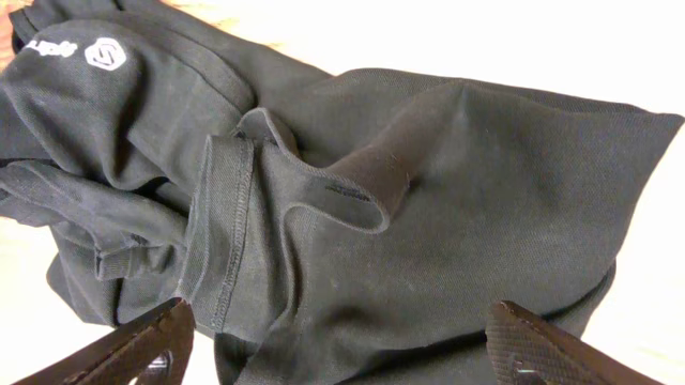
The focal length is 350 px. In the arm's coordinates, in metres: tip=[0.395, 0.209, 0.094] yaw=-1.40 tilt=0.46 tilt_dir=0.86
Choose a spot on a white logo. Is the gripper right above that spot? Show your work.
White logo: pixel (105, 55)
Where the gripper would land: (385, 253)
Gap right in the image: about -0.148 m
Gap up in the image: about 0.100 m
Image right, in the arm's axes = (cos(yaw), sin(yaw)) = (cos(-1.40), sin(-1.40)) = (0.170, -0.985)
Image up, in the arm's axes = (-sin(yaw), cos(yaw)) = (0.985, 0.170)
Move = gap right * image right + gap up * image up = -0.148 * (0.170, -0.985) + 0.100 * (0.985, 0.170) = (0.073, 0.163) m
Target = tip + move = (0.395, 0.209) + (0.073, 0.163) = (0.468, 0.372) m
Distance to move = sqrt(0.073^2 + 0.163^2) = 0.179 m
Lined up (within 0.02 m)? 0.179 >= 0.02, so no
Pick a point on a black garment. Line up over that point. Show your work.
Black garment: pixel (358, 202)
Where the gripper would land: (385, 253)
Gap right in the image: about -0.010 m
Gap up in the image: about 0.025 m
Image right, in the arm's axes = (cos(yaw), sin(yaw)) = (cos(-1.40), sin(-1.40)) = (0.170, -0.985)
Image up, in the arm's axes = (-sin(yaw), cos(yaw)) = (0.985, 0.170)
Move = gap right * image right + gap up * image up = -0.010 * (0.170, -0.985) + 0.025 * (0.985, 0.170) = (0.023, 0.014) m
Target = tip + move = (0.395, 0.209) + (0.023, 0.014) = (0.418, 0.223) m
Distance to move = sqrt(0.023^2 + 0.014^2) = 0.027 m
Lined up to begin with (within 0.02 m)? 0.027 >= 0.02, so no
